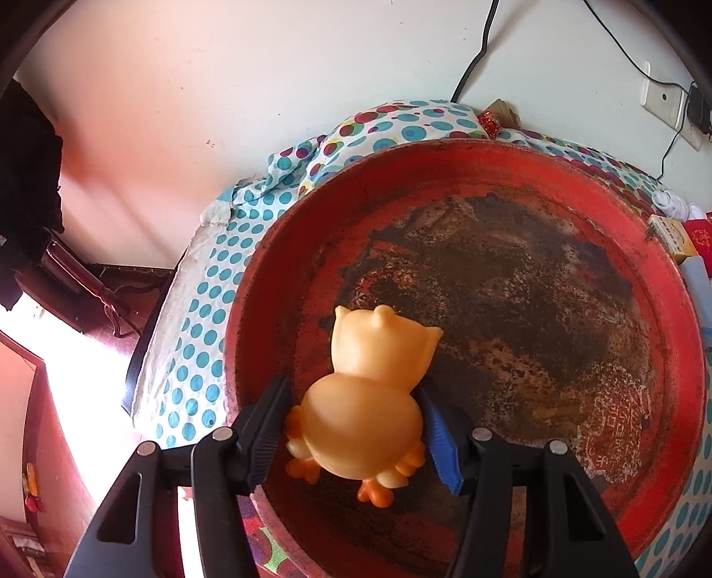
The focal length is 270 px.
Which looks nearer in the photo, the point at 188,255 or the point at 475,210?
the point at 475,210

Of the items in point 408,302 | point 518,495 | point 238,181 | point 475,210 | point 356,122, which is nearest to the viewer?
point 518,495

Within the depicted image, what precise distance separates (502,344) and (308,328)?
11.5cm

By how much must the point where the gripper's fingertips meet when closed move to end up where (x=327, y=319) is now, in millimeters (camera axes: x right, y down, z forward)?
(-14, -28, 34)

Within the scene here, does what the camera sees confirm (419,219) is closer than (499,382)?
No

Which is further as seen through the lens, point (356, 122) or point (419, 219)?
point (356, 122)

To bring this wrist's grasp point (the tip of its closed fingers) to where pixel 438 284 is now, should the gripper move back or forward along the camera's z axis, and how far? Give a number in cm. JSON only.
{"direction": "forward", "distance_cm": 3.3}

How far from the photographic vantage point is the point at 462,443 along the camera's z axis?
0.069 m

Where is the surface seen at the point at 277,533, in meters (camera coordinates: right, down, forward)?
(-0.029, 0.088, 0.076)

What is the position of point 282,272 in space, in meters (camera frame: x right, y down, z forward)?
(-0.042, -0.021, 0.161)

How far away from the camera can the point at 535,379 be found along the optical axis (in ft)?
0.404

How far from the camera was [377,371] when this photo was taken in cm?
10.0

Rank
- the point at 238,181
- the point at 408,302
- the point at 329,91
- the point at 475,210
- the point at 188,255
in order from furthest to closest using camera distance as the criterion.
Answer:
the point at 238,181, the point at 188,255, the point at 329,91, the point at 475,210, the point at 408,302

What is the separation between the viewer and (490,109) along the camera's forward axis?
0.835ft

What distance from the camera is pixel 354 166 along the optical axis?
0.596ft

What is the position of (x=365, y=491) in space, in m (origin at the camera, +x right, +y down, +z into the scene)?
(0.006, 0.073, 0.090)

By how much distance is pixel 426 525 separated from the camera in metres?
0.098

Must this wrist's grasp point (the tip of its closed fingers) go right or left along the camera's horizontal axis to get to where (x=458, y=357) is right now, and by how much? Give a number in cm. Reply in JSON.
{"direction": "right", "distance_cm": 5.8}

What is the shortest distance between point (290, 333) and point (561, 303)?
0.177 metres

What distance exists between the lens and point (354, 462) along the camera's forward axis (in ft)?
0.282

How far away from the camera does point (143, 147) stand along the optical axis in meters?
0.425

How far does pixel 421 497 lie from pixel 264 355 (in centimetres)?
10.9

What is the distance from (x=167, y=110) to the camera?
339 millimetres

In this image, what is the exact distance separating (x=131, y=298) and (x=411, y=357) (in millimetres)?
1468

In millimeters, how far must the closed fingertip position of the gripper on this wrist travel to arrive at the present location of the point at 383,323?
42

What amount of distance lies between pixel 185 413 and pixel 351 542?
0.306 meters
